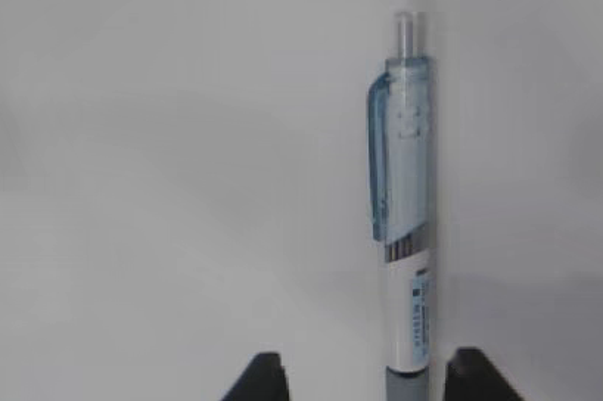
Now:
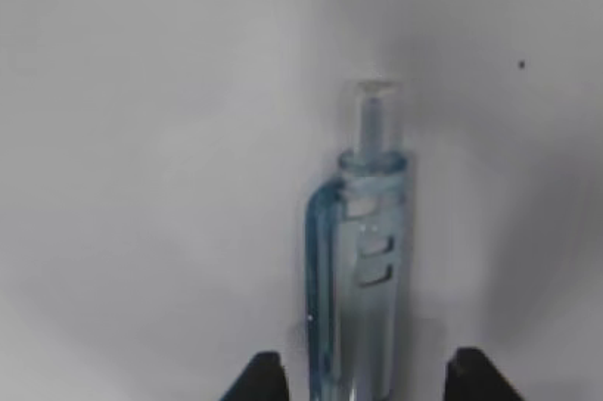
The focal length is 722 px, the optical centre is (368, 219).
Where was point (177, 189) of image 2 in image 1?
[289, 90]
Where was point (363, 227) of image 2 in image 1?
[401, 100]
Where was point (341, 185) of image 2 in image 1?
[387, 75]
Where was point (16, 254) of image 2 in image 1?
[193, 139]
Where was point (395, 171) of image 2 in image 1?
[421, 64]
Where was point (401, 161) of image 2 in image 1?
[425, 60]
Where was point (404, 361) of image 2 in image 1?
[436, 206]
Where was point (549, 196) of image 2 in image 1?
[523, 80]
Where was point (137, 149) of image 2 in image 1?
[266, 65]
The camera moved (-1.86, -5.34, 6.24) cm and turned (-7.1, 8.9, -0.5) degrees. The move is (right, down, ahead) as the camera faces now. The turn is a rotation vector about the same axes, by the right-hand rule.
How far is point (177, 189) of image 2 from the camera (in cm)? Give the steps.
In image 1: (289, 90)
Lens distortion: small
Corrected for the turn = (289, 90) rotated by (7.1, -8.9, 0.5) degrees = (170, -12)
Disparity in y = -12 − 189 = -201 px
Pixels from centre = -12 − 219 = -231 px
Depth = (focal length × move down − pixels from centre × move ahead) ÷ disparity = (722 × (-5.34) − (-231) × 6.24) ÷ (-201) = (-3855.48 − (-1441.44)) ÷ (-201) = -2414.04 ÷ (-201) = 12.0 cm
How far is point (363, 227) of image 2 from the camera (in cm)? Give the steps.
In image 1: (401, 100)
Lens distortion: small
Corrected for the turn = (401, 100) rotated by (7.1, -8.9, 0.5) degrees = (289, 4)
Disparity in y = 4 − 227 = -223 px
Pixels from centre = 4 − 219 = -215 px
Depth = (focal length × move down − pixels from centre × move ahead) ÷ disparity = (722 × (-5.34) − (-215) × 6.24) ÷ (-223) = (-3855.48 − (-1341.6)) ÷ (-223) = -2513.88 ÷ (-223) = 11.3 cm
